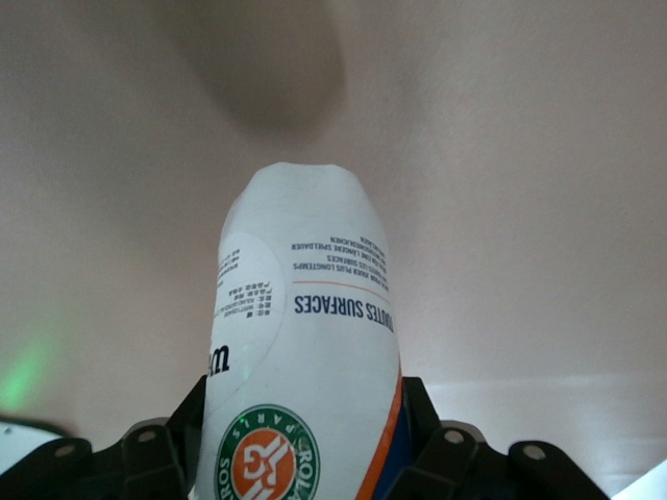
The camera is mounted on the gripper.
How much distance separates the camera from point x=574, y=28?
195 mm.
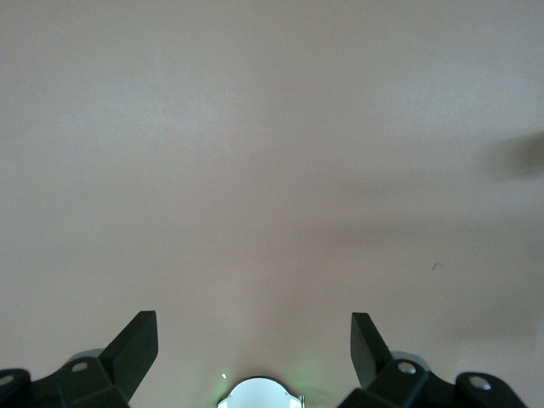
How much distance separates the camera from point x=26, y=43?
602 mm.
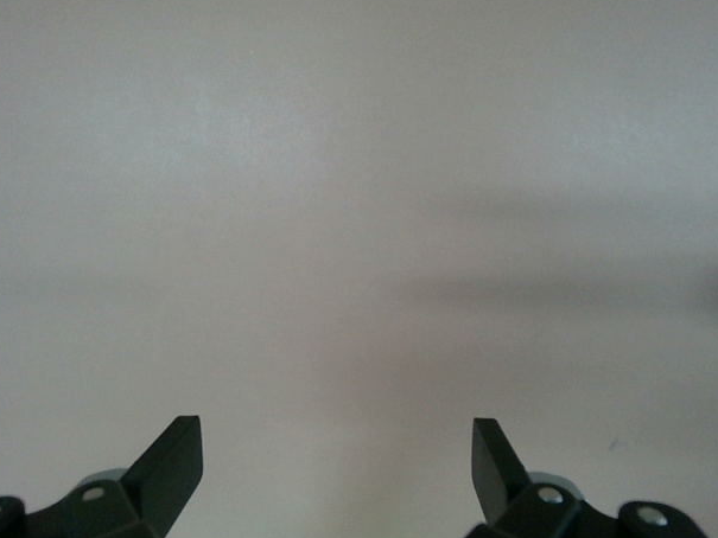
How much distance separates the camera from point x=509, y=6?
502 mm.
